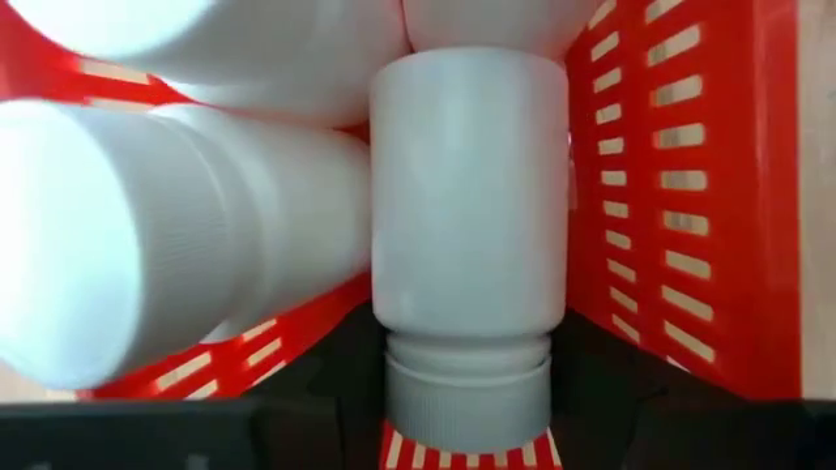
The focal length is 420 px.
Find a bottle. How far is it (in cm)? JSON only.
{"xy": [468, 102], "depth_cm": 7.8}
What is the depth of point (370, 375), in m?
0.08
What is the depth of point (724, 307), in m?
0.09
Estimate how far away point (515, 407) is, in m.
0.08
